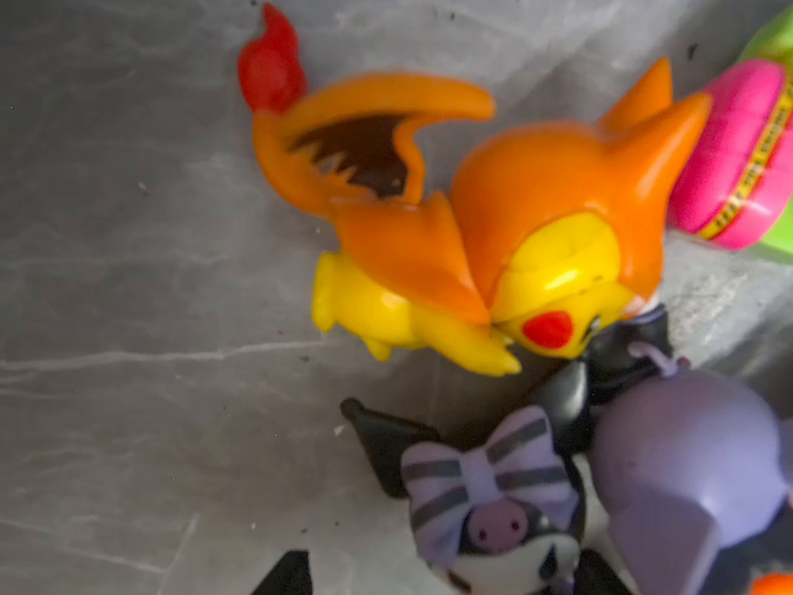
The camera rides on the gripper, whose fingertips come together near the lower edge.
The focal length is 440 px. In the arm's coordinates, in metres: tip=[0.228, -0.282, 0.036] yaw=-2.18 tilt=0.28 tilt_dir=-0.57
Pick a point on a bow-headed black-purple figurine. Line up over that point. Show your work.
Bow-headed black-purple figurine: pixel (498, 538)
Spot straight below the gripper: (443, 574)
Error right in the picture ≈ 0.010 m
Error up in the picture ≈ 0.018 m
Picture right, in the arm's axes = (cos(yaw), sin(yaw)) = (cos(-2.18), sin(-2.18)) = (-0.572, -0.820)
Picture up, in the arm's axes = (-sin(yaw), cos(yaw)) = (0.820, -0.572)
Move = error right × picture right + error up × picture up = 0.010 × (-0.572, -0.820) + 0.018 × (0.820, -0.572) = (0.009, -0.018) m
Target = tip + move = (0.228, -0.282) + (0.009, -0.018) = (0.237, -0.300) m
Distance to move = √(0.009² + (-0.018)²) = 0.02012 m
Lined up already (within 0.02 m)? 0.02012 ≥ 0.02, so no
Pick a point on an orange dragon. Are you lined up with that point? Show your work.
Orange dragon: pixel (507, 216)
Spot straight below the gripper: (443, 574)
Error right in the picture ≈ 0.010 m
Error up in the picture ≈ 0.070 m
Picture right, in the arm's axes = (cos(yaw), sin(yaw)) = (cos(-2.18), sin(-2.18)) = (-0.572, -0.820)
Picture up, in the arm's axes = (-sin(yaw), cos(yaw)) = (0.820, -0.572)
Move = error right × picture right + error up × picture up = 0.010 × (-0.572, -0.820) + 0.070 × (0.820, -0.572) = (0.052, -0.048) m
Target = tip + move = (0.228, -0.282) + (0.052, -0.048) = (0.280, -0.330) m
Distance to move = √(0.052² + (-0.048)²) = 0.071 m
Lined up (within 0.02 m)? 0.071 ≥ 0.02, so no
